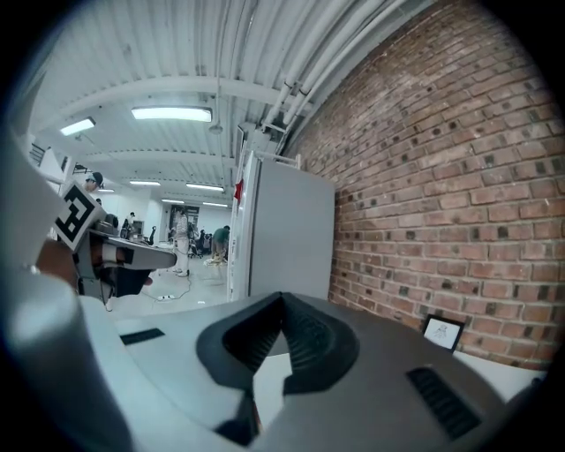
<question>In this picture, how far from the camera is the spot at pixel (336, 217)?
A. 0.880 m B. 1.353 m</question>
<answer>A. 0.880 m</answer>
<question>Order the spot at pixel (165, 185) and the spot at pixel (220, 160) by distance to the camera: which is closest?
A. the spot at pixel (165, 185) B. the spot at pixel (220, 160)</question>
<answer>B. the spot at pixel (220, 160)</answer>
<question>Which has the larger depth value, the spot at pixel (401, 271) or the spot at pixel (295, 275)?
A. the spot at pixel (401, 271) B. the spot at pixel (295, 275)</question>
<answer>B. the spot at pixel (295, 275)</answer>
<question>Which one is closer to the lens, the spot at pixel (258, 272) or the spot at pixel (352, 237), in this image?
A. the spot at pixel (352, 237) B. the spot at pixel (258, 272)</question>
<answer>B. the spot at pixel (258, 272)</answer>
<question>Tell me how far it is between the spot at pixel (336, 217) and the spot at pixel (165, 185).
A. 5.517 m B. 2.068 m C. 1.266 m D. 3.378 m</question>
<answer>A. 5.517 m</answer>
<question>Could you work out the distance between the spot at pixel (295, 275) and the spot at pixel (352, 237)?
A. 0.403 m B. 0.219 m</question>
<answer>A. 0.403 m</answer>
